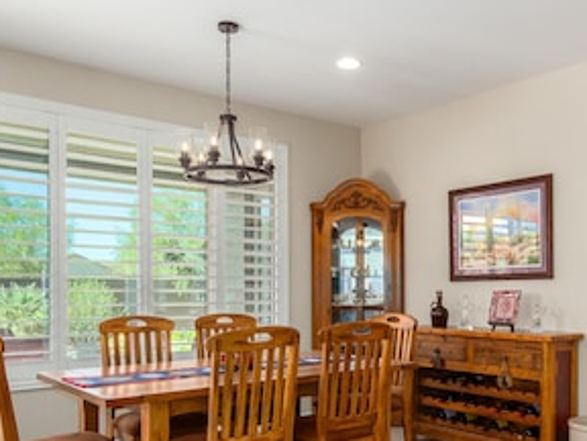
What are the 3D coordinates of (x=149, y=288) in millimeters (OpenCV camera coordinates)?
(-1015, 509, 4748)

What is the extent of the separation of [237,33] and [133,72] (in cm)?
111

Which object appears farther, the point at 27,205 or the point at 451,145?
the point at 451,145

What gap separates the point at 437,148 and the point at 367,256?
1080 mm

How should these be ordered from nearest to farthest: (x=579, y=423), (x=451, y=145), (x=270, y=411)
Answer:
(x=270, y=411)
(x=579, y=423)
(x=451, y=145)

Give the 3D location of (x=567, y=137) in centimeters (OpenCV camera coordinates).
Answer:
(190, -56, 434)

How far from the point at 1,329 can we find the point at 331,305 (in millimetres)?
2487

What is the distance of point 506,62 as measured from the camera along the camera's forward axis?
14.2 feet

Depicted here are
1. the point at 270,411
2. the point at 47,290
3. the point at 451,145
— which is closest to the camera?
the point at 270,411

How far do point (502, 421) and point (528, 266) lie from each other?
1.14 m

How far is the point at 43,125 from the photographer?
14.7 ft

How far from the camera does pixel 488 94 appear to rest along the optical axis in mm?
4945

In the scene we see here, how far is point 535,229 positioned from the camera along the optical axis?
4.48m

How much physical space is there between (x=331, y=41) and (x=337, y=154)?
192 centimetres

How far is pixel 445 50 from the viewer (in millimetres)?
4161

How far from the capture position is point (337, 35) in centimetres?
399

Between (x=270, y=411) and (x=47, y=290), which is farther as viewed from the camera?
(x=47, y=290)

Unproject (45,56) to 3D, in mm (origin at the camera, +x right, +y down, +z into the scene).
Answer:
(-1577, -1035, 4541)

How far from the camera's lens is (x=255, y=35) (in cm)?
404

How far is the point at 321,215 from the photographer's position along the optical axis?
555 cm

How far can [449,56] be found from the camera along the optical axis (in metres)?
4.26

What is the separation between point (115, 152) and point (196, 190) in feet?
2.12

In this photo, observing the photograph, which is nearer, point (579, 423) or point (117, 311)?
point (579, 423)
